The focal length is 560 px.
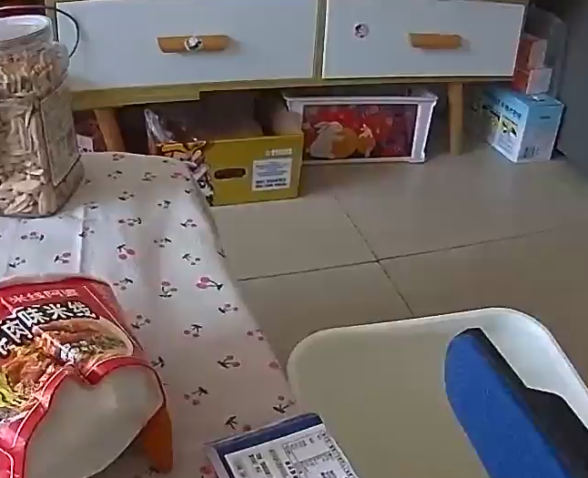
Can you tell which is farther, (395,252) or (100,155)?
(395,252)

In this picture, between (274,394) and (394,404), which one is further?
(394,404)

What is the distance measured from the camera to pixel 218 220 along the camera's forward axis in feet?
3.30

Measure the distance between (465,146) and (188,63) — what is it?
737mm

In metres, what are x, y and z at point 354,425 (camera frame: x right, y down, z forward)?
(0.057, 0.167, 0.484)

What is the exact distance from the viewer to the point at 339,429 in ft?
1.58

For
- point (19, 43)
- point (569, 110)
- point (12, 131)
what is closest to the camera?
point (19, 43)

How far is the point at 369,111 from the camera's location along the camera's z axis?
1170mm

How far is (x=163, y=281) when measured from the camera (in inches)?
15.15

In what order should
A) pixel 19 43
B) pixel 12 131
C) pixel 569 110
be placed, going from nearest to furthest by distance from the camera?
pixel 19 43
pixel 12 131
pixel 569 110

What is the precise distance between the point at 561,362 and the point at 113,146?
887 millimetres

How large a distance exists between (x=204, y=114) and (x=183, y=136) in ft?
0.37

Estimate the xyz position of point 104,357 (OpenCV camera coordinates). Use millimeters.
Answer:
(-77, 51, 221)

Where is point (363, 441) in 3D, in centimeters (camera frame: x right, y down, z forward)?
(6.8, 18.9, 50.0)

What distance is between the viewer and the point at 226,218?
1.01m

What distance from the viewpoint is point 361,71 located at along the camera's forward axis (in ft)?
3.52

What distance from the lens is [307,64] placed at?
102.9 centimetres

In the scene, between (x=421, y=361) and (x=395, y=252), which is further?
(x=395, y=252)

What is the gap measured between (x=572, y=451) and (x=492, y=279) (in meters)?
0.90

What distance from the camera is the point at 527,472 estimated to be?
81 mm

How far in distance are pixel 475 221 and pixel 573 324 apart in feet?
1.03

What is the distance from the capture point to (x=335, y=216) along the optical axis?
1.05 metres

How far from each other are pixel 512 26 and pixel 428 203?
44.1 centimetres
